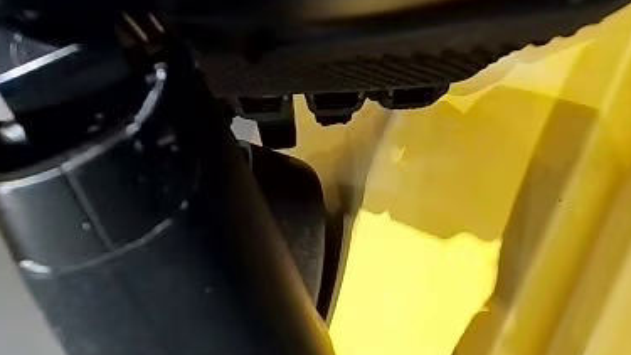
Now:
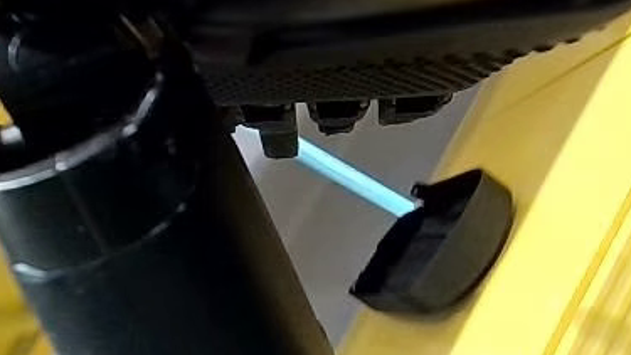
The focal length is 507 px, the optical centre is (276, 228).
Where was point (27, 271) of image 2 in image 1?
on the gripper
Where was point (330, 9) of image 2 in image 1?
on the gripper
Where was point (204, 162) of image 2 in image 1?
on the gripper
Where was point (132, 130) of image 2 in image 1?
on the gripper
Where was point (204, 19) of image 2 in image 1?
on the gripper
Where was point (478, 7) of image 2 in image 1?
on the gripper
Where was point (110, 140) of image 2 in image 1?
on the gripper
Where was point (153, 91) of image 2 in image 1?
on the gripper
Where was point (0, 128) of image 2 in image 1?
on the gripper
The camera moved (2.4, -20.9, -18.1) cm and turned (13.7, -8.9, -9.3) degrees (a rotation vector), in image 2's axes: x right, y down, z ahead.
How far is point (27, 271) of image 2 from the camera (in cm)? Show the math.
Match in image 1: it moves with the camera, so can't triangulate
Depth ≈ 5.7 cm
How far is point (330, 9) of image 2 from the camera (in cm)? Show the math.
Match in image 1: it moves with the camera, so can't triangulate
Depth ≈ 5.3 cm
